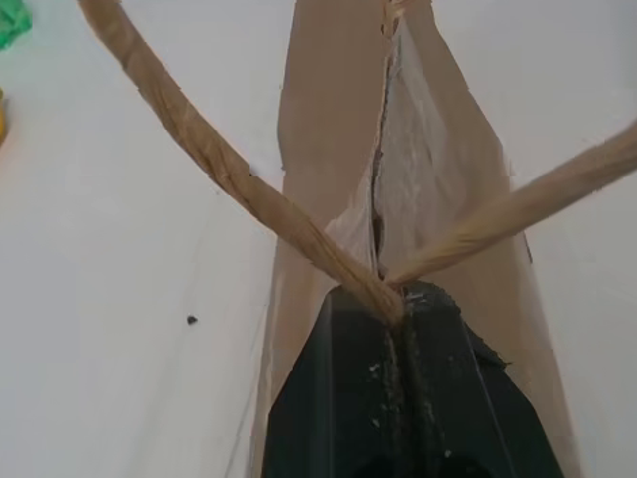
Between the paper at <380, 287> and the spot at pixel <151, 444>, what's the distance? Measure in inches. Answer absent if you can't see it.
7.7
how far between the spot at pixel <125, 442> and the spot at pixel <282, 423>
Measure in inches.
8.1
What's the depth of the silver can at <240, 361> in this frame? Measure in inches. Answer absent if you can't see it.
absent
